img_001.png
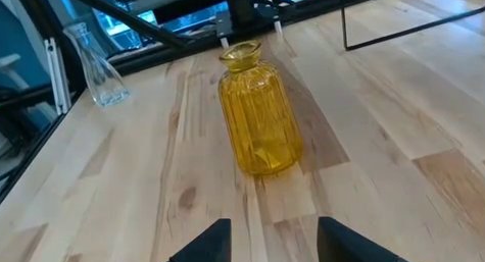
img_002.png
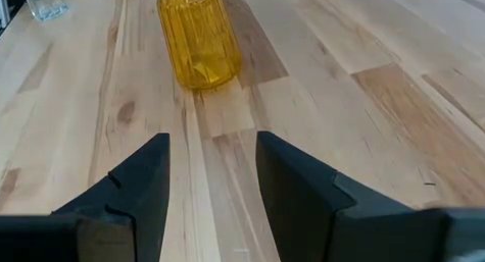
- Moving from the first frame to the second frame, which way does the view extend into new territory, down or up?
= down
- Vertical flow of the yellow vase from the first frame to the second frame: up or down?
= up
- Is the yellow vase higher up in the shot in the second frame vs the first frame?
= yes
